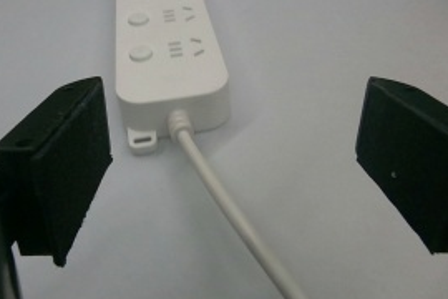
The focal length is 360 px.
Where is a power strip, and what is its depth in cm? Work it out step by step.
Position in the image: (171, 67)
Edges: (117, 59), (214, 37)
Apparent size = sqrt((214 - 117)^2 + (59 - 37)^2) = 99 px
Real size ≈ 6.6 cm
Distance = focal length * real size / apparent size = 360 * 6.6 / 99 = 24.0 cm
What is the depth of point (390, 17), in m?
0.306
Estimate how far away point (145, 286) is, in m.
0.162
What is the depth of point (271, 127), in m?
0.225
